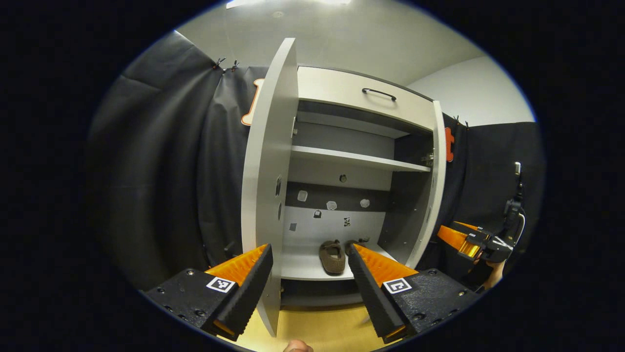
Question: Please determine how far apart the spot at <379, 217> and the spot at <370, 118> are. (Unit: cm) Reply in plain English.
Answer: Approximately 51.9 cm.

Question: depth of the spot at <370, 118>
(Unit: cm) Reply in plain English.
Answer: 42.4 cm from the camera.

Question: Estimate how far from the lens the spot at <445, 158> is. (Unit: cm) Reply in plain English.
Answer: 36.6 cm, roughly.

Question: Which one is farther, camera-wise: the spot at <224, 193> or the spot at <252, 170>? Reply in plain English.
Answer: The spot at <224, 193> lies farther out.

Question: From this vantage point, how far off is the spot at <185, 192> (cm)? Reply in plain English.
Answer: The spot at <185, 192> sits about 48.2 cm away.

